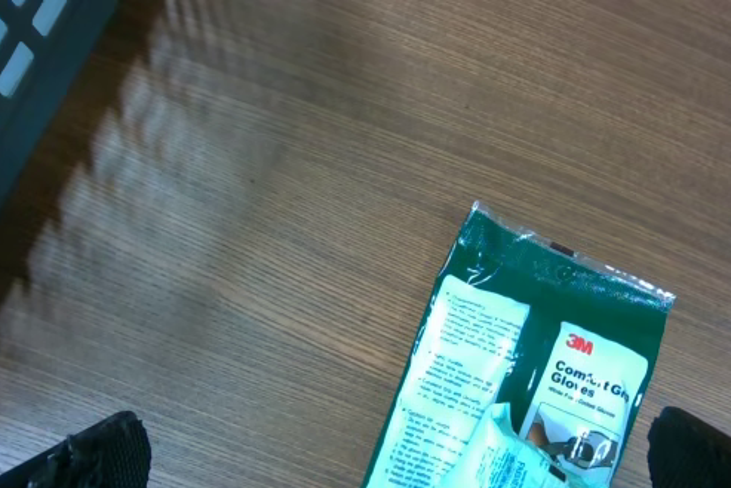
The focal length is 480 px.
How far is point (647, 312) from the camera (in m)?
0.286
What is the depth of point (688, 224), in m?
0.305
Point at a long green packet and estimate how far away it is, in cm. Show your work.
Location: (541, 327)
Edges: (406, 365), (625, 445)
Span in the image = √((625 - 406)² + (445 - 365)²) = 233 px
Physical span ≈ 12.9 cm
Depth = focal length · physical span / span in the image = 480 · 12.9 / 233 = 26.6 cm
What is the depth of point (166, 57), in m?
0.293
